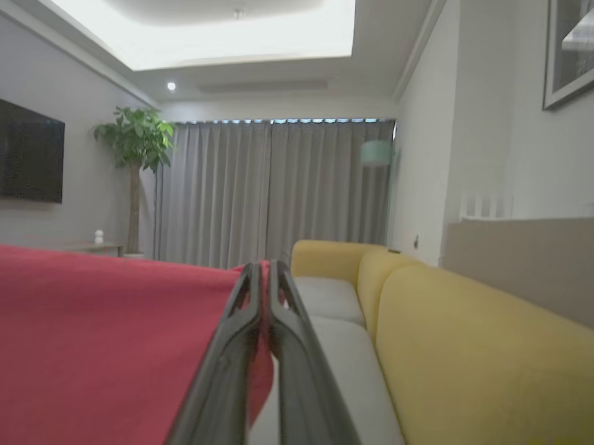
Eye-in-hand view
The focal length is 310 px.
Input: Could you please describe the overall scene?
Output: The scene is a living room viewed from a low angle, with a gripper and a red, fabric-like material in the foreground. A yellow sofa with pale seat cushions stands along the right side, while a dark wall-mounted screen and a tall leafy plant are on the left. Grey curtains cover the far end of the room beneath a recessed, illuminated ceiling.
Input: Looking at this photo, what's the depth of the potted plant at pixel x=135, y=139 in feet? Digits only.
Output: 9.9
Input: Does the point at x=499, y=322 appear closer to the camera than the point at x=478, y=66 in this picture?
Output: yep
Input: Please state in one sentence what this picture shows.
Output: The picture shows a gripper holding red material in a living room, beside a yellow sofa with light-coloured seat cushions.
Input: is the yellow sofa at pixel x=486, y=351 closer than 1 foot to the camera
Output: nope
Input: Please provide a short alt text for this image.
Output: A gripper with red fabric-like material beside a yellow sofa in a living room with closed grey curtains.
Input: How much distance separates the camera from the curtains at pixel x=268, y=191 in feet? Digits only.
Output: 12.3
